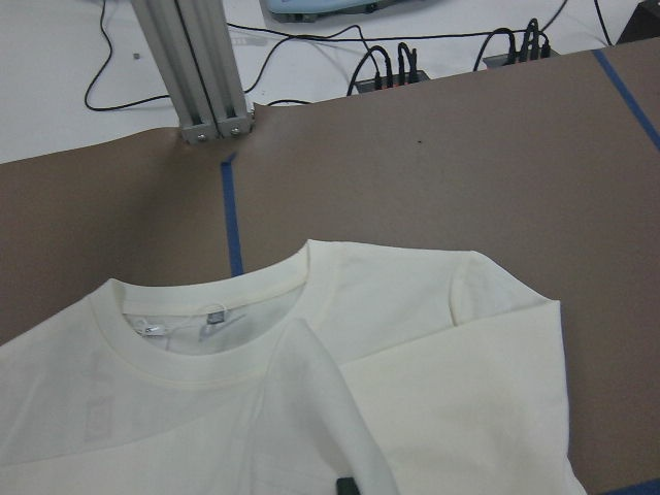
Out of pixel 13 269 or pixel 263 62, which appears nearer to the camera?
pixel 13 269

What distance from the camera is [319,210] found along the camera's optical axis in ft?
1.394

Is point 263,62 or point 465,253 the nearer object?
point 465,253

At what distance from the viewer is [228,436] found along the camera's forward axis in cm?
33.2

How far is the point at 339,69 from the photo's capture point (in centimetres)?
66.8

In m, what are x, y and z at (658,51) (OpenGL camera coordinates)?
(0.344, 0.209, -0.500)

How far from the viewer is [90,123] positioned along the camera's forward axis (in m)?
0.644

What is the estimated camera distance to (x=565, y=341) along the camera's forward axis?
0.354 meters

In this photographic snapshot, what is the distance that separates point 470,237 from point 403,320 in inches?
3.74

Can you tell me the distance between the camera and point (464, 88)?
48.9 cm

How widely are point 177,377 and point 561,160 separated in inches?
14.87

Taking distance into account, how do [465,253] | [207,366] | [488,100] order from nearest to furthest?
[207,366] < [465,253] < [488,100]

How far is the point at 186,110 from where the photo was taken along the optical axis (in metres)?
0.435

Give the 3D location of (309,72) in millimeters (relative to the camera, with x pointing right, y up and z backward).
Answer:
(-29, 248, -669)

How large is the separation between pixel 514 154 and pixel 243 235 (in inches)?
10.15

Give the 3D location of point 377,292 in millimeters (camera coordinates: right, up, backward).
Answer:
(38, -33, -381)

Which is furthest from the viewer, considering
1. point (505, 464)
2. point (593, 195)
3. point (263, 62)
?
point (263, 62)

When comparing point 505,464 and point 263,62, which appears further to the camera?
point 263,62

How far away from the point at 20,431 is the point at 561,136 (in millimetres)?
511

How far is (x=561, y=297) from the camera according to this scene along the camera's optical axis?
1.220 feet

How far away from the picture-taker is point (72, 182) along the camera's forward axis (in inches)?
17.96

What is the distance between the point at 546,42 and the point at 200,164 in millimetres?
455

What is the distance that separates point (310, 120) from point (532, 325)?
28.0 centimetres
